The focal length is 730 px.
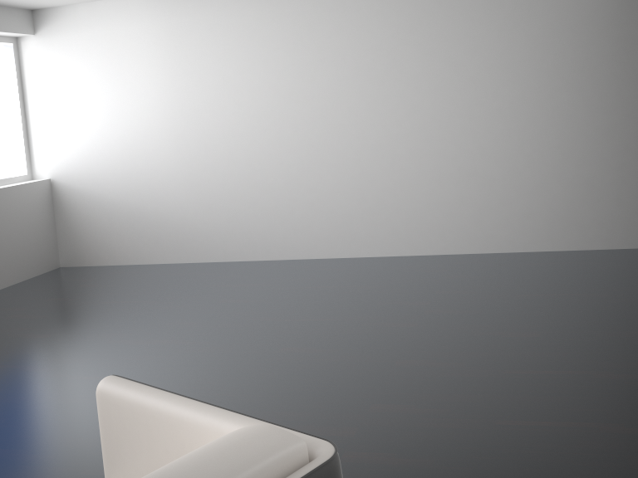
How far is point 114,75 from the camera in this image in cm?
679

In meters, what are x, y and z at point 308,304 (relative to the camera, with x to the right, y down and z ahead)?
(-0.07, 0.44, 5.10)

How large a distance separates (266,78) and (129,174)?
1652 mm

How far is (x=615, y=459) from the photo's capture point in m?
2.69

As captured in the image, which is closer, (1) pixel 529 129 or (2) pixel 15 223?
(1) pixel 529 129

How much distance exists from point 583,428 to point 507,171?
3.21 m

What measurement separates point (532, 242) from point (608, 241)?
58 centimetres

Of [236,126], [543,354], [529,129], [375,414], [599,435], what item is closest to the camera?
[599,435]

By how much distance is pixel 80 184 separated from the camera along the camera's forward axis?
7.14 meters

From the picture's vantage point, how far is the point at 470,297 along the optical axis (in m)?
4.85

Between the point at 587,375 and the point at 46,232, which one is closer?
the point at 587,375

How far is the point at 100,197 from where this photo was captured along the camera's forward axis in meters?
7.09

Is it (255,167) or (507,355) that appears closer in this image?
(507,355)

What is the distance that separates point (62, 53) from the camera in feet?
22.7

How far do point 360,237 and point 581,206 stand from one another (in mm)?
1849

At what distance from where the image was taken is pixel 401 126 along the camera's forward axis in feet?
19.8

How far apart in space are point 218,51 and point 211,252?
1.83 meters

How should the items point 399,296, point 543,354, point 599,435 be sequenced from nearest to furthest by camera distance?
point 599,435
point 543,354
point 399,296

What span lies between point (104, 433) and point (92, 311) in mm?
3581

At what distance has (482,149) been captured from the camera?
587 centimetres

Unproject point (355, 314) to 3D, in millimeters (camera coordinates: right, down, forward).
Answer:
(237, 473, 4752)

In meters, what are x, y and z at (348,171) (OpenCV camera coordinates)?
(0.25, -0.58, 6.27)

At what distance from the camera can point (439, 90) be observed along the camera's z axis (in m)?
5.88
